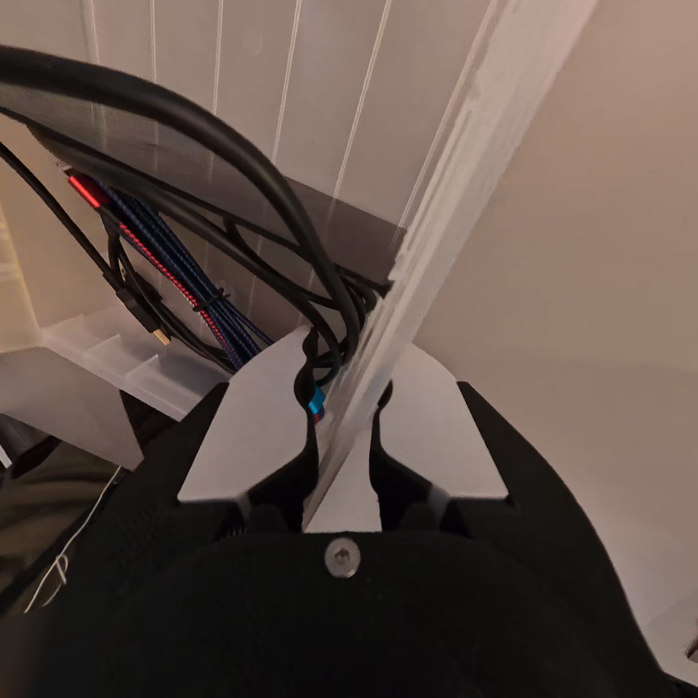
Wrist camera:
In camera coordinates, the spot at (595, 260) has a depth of 12 cm.
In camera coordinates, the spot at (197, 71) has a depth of 14 cm.
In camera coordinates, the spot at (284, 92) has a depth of 13 cm.
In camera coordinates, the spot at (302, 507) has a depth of 12 cm.
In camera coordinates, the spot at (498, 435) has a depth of 8 cm.
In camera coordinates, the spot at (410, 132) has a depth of 12 cm.
